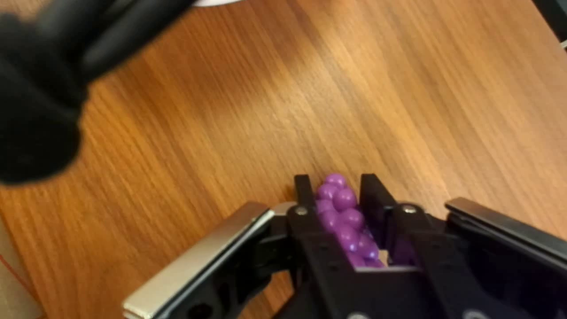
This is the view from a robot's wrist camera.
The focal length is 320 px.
Does the plastic grape toy located at (344,221) sit beyond the 0.086 metres mark from the camera? yes
Is pixel (67,304) more distant from the camera than 0.07 metres? yes
Which of the two, pixel (483,129) or pixel (33,213), is further from the camera? pixel (483,129)
Which is at less depth: pixel (131,228) or pixel (353,19)? pixel (131,228)
Okay, pixel (464,44) versus pixel (100,204): which one's closer to the camera? pixel (100,204)
How far would I have to move to get from pixel (100,204) to the plastic grape toy located at (344,221) in a straight line? 0.127 metres
